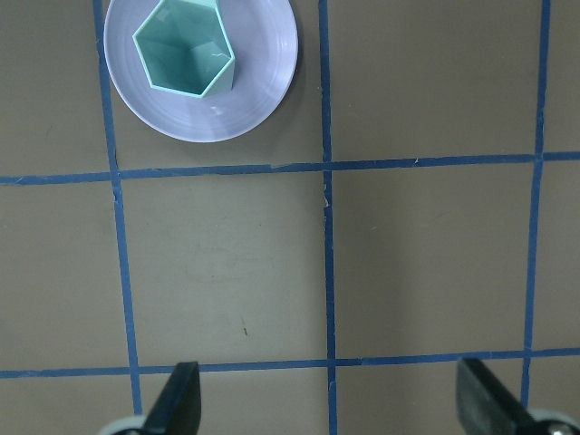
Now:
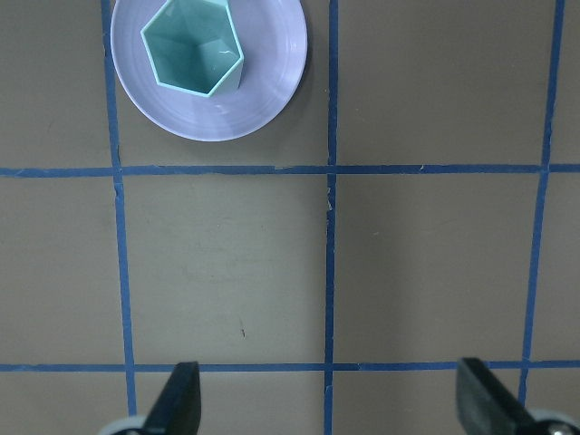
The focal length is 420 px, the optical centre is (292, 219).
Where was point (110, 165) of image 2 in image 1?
[108, 170]
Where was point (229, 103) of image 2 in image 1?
[223, 104]
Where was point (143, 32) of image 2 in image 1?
[135, 36]
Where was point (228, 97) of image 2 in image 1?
[222, 98]
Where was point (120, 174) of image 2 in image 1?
[119, 178]
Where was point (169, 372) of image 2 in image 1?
[170, 373]
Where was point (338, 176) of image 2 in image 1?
[333, 172]
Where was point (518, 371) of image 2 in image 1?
[521, 360]
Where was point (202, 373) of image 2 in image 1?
[204, 373]
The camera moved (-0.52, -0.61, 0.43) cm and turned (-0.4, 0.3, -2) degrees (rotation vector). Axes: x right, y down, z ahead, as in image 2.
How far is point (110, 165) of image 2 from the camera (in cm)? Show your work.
In image 1: (108, 170)
Lens distortion: small
Corrected for the turn = (108, 170) rotated by (0.4, -0.3, 2) degrees = (107, 160)
Shift in y = 160 − 165 = -5 px, too small to triangulate
Depth by eye ≈ 47.7 cm
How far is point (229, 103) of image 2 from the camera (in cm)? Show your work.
In image 1: (223, 104)
Lens distortion: small
Corrected for the turn = (223, 104) rotated by (0.4, -0.3, 2) degrees = (225, 98)
Shift in y = 98 − 103 = -5 px, too small to triangulate
Depth by eye ≈ 46.2 cm
